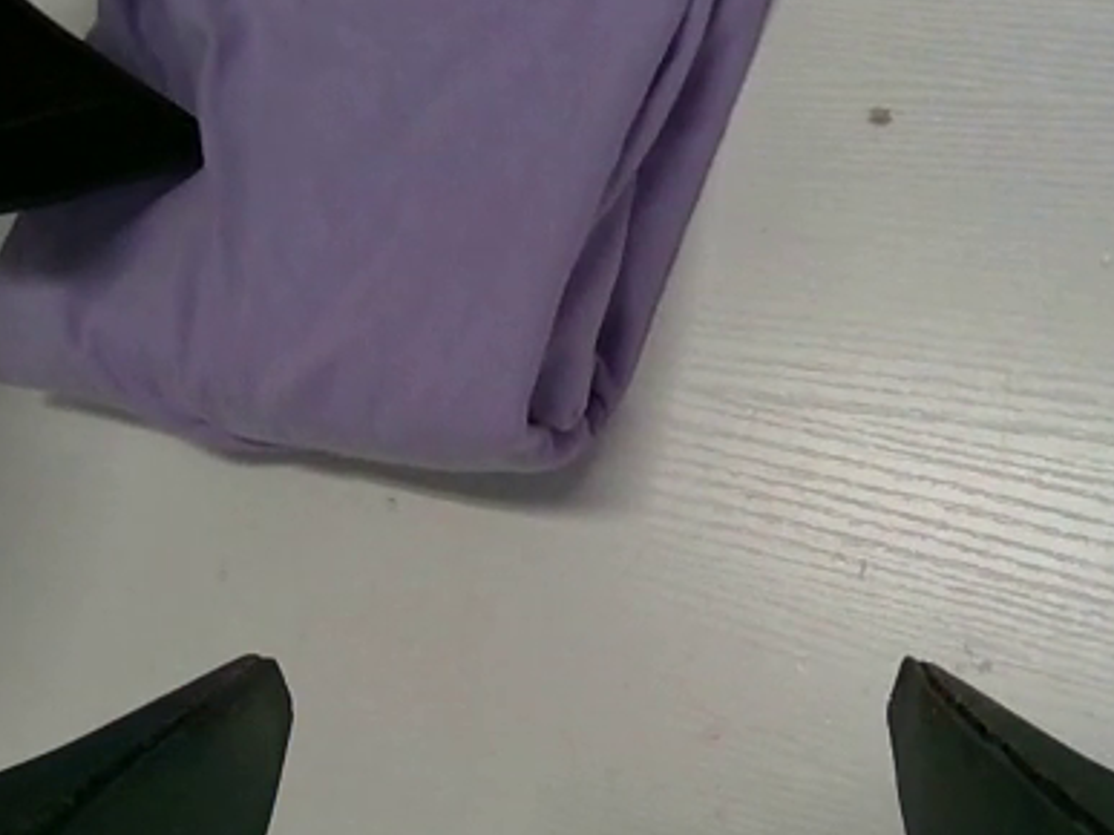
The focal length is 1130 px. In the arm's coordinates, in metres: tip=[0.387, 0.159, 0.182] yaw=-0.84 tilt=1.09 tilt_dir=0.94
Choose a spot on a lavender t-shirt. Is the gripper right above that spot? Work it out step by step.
Lavender t-shirt: at (433, 174)
Going straight down, the gripper lands at: (839, 719)
Gap right in the picture ≈ -0.108 m
Gap up in the picture ≈ 0.158 m
Picture right, in the arm's axes = (cos(yaw), sin(yaw)) = (cos(-0.84), sin(-0.84)) = (0.667, -0.745)
Picture up, in the arm's axes = (-sin(yaw), cos(yaw)) = (0.745, 0.667)
Move = gap right × picture right + gap up × picture up = -0.108 × (0.667, -0.745) + 0.158 × (0.745, 0.667) = (0.046, 0.186) m
Target = tip + move = (0.387, 0.159) + (0.046, 0.186) = (0.433, 0.345) m
Length of the move = √(0.046² + 0.186²) = 0.192 m
Lined up (within 0.02 m)? 0.192 ≥ 0.02, so no
